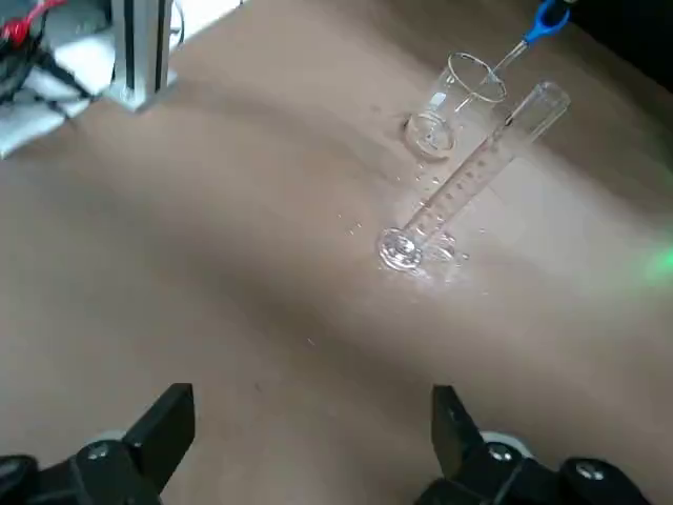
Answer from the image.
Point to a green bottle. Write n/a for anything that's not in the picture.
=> n/a
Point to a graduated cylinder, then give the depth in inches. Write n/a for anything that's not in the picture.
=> (463, 179), 16.2 inches
